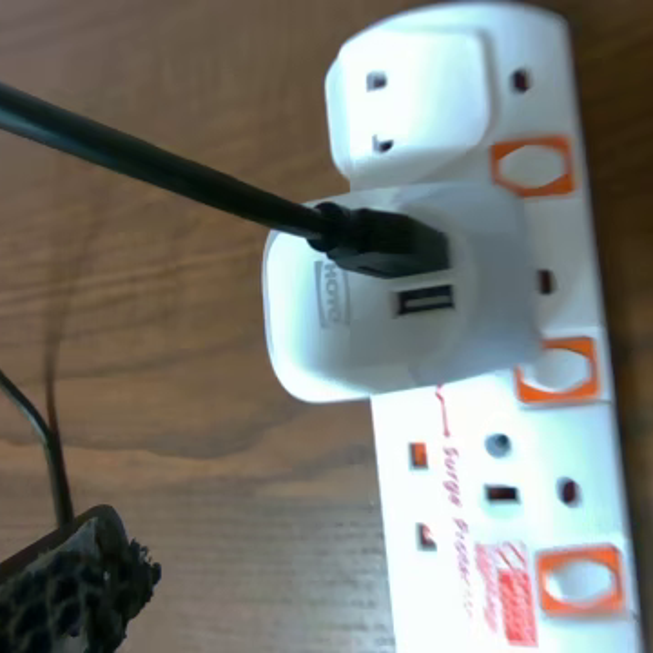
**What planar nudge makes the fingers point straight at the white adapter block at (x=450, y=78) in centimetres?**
1.3 cm right; 6.5 cm up

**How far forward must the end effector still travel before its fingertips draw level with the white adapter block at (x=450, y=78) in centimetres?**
around 10.3 cm

